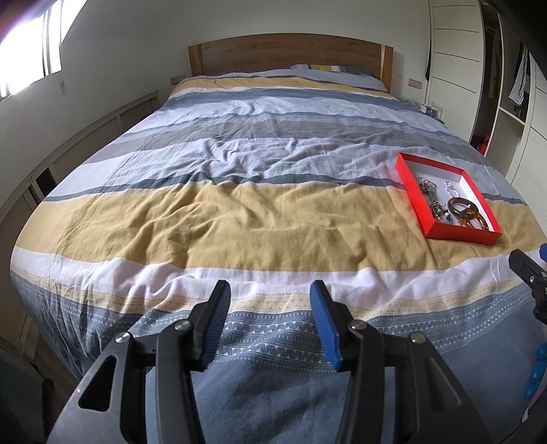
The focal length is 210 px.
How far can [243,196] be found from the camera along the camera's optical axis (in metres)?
0.323

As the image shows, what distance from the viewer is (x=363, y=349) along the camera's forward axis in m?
0.061

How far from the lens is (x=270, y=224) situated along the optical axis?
0.906 feet

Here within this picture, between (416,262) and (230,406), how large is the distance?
0.260m

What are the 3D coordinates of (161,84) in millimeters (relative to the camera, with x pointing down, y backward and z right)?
(-1505, -1565, -1130)

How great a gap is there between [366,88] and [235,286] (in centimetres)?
170.3

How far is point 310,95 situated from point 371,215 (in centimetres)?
95.3

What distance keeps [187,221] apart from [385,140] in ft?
1.772

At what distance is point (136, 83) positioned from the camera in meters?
1.270

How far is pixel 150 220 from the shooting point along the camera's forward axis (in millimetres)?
302

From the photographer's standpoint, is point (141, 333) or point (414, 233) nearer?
point (141, 333)

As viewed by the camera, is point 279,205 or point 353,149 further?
point 353,149

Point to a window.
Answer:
(27,61)

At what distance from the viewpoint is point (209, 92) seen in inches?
44.79

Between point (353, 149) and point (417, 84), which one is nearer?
point (353, 149)

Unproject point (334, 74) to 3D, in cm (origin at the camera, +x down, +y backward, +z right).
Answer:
(-121.5, -125.2, 49.6)

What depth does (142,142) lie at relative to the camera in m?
0.566

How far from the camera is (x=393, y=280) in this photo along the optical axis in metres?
0.214
